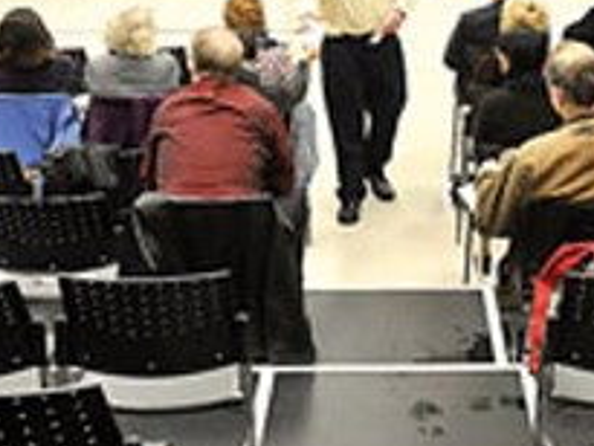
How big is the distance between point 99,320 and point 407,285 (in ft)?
7.35

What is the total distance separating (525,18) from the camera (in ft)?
17.3

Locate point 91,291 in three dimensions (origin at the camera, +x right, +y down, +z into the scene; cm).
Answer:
(-54, 18, 357)

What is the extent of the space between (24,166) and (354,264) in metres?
1.53

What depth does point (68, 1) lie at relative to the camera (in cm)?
1138

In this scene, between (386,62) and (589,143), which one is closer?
(589,143)

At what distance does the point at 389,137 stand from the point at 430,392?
2276 millimetres

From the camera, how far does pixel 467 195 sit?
5.10 metres

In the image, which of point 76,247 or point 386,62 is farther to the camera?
point 386,62

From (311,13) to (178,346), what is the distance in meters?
2.91

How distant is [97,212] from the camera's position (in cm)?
448

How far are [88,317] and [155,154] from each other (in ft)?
3.18

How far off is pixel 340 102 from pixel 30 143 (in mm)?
1682

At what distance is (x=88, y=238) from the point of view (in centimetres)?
456

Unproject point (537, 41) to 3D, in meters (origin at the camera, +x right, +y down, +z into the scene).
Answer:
(0.95, -0.71, 5.17)

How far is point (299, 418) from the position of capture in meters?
4.42

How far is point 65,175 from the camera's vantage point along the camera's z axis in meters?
4.78

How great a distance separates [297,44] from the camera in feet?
20.1

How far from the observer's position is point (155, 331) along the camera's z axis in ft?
12.1

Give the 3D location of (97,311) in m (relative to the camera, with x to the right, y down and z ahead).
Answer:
(-0.53, 0.23, 3.63)
